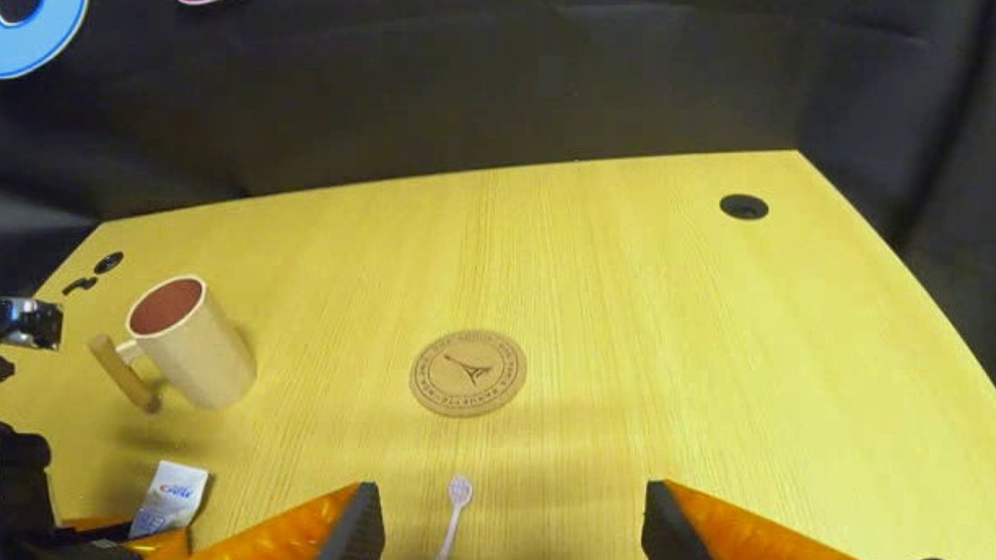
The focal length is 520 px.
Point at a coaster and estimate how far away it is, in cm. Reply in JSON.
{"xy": [467, 368], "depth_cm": 39.0}
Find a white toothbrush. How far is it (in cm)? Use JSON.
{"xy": [461, 485], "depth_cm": 30.6}
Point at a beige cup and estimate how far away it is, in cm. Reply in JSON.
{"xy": [179, 331], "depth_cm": 32.3}
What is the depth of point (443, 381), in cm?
38.2
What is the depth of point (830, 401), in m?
0.305
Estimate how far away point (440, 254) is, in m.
0.517
